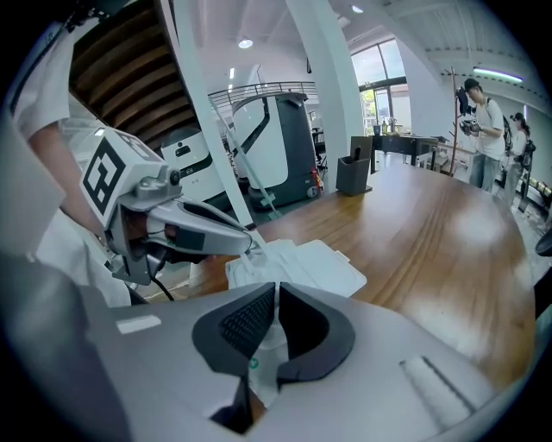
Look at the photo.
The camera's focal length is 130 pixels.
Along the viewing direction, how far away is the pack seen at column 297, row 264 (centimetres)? 14.7 cm
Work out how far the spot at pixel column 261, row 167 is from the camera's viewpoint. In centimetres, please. 109.8 cm
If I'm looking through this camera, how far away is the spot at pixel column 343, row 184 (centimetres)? 36.5 cm
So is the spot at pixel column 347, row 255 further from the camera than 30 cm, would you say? no
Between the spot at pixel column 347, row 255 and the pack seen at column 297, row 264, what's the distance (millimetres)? 108 mm
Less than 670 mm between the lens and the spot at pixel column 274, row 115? no
